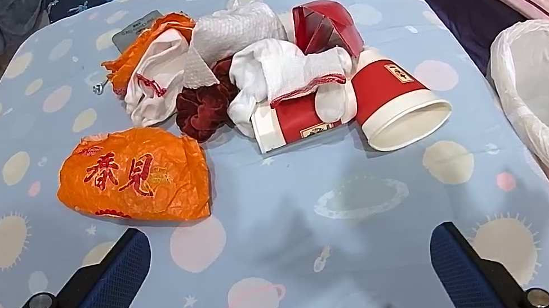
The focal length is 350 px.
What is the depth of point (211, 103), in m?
0.281
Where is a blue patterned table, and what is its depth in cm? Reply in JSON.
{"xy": [286, 295], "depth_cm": 21.9}
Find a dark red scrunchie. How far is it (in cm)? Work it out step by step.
Pixel: (202, 107)
Opposite edges: (201, 87), (229, 120)
Span in pixels = sqrt((229 - 201)^2 + (120 - 87)^2) = 43 px
Real span: about 3.7 cm
Distance = focal length * real span / span in pixels = 350 * 3.7 / 43 = 30.1 cm
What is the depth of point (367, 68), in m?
0.301
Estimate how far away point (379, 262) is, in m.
0.228
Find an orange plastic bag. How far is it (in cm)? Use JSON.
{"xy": [134, 180], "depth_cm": 25.6}
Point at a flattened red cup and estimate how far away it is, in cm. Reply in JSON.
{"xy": [298, 124], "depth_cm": 27.8}
